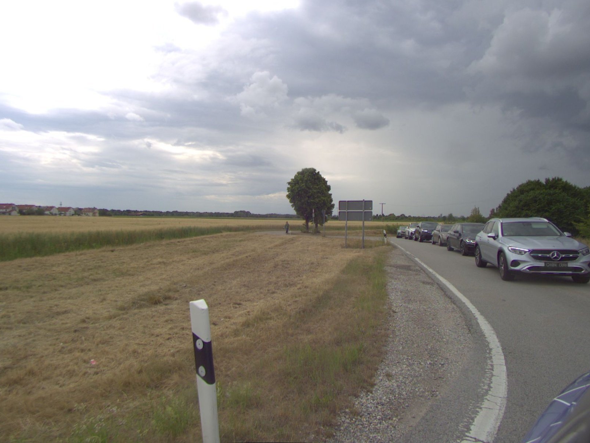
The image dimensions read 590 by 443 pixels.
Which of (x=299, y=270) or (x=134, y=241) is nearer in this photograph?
(x=299, y=270)

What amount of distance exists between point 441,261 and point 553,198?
38.9m

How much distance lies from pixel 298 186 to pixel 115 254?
32.9 m

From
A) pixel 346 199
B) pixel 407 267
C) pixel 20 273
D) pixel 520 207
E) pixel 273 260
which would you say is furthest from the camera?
pixel 520 207

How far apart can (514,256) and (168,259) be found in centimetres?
1136

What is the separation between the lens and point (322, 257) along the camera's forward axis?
16.0 meters

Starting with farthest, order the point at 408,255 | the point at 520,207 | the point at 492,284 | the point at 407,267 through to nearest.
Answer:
the point at 520,207 > the point at 408,255 > the point at 407,267 > the point at 492,284

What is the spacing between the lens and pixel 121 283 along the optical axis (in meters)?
8.72

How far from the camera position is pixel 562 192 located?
51.2 meters

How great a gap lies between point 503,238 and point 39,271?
13.4 m

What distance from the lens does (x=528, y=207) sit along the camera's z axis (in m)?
45.7

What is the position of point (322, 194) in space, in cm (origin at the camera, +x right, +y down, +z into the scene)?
(353, -337, 4794)

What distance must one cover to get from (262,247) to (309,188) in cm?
2589

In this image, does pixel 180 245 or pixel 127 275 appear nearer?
pixel 127 275

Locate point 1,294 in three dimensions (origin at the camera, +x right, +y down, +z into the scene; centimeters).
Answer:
(-592, 142, 703)

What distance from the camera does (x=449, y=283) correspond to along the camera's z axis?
9.33m

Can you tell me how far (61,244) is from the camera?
16517 millimetres

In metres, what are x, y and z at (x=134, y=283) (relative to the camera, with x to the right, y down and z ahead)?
(-3.99, 1.49, 8.89)

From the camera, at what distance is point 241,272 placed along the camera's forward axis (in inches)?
445

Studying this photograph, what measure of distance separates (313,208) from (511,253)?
36965 mm

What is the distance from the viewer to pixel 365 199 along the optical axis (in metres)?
23.1

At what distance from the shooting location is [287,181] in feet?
155

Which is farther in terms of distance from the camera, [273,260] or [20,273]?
[273,260]
